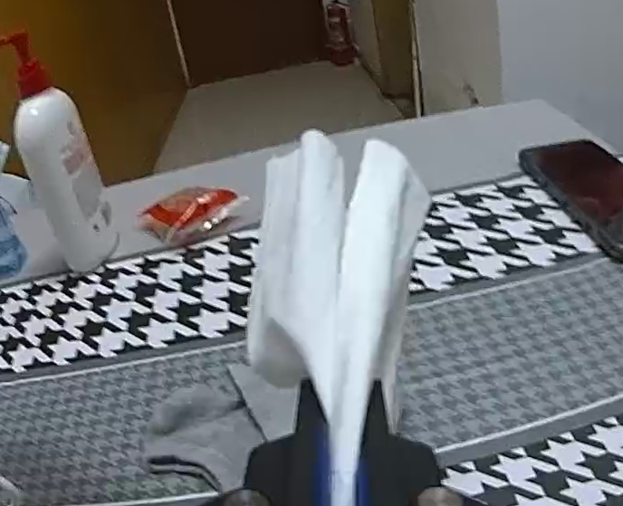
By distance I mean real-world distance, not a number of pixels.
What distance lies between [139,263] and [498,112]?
0.391m

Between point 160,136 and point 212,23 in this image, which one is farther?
point 212,23

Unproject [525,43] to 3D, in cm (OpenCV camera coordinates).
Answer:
(52.9, -52.4, 124.3)

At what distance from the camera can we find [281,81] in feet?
11.463

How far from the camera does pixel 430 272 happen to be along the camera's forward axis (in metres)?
0.350

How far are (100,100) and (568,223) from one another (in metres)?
2.005

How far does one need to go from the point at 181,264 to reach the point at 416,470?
34.5 cm

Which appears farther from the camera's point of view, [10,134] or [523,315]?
[10,134]

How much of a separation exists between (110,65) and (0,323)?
206.5 centimetres

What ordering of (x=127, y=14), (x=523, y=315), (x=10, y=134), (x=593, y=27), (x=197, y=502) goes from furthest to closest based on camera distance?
(x=127, y=14)
(x=10, y=134)
(x=593, y=27)
(x=523, y=315)
(x=197, y=502)

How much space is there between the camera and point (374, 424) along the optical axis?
0.098m

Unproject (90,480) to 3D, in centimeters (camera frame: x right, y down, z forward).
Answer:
(-11.6, 11.7, 25.5)

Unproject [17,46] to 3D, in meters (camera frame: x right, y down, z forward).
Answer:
(-0.221, -0.153, 0.353)

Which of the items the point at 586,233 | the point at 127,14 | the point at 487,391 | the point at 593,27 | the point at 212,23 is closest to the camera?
the point at 487,391

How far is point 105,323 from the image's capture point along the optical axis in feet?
1.205

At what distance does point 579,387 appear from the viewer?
248 millimetres

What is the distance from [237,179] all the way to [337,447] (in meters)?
0.445

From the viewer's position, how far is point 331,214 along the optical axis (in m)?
0.133

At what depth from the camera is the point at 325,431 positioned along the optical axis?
96mm

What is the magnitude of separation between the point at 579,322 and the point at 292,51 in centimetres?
376.1

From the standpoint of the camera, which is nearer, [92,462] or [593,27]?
[92,462]

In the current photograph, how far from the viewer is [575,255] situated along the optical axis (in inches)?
13.15

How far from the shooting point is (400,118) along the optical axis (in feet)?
8.622
